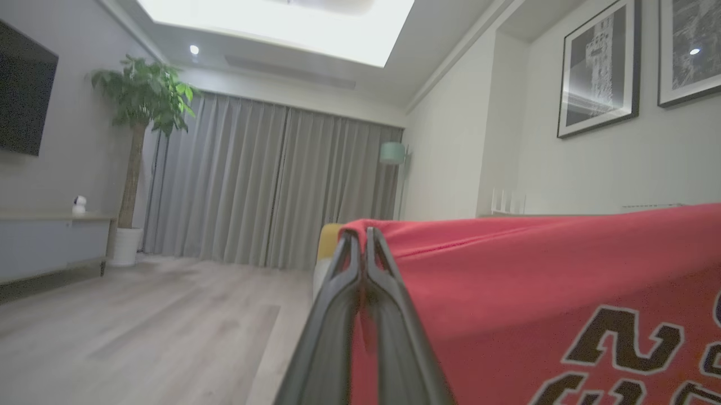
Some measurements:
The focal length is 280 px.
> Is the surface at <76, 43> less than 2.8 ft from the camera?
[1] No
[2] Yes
[1]
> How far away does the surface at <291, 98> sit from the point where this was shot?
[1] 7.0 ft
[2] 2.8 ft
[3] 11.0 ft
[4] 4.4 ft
[3]
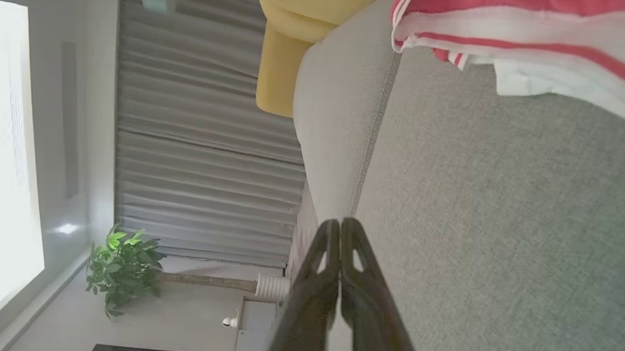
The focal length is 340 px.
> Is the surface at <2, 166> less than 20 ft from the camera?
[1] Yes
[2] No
[1]
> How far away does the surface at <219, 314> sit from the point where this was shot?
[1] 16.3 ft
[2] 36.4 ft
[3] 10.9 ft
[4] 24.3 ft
[3]
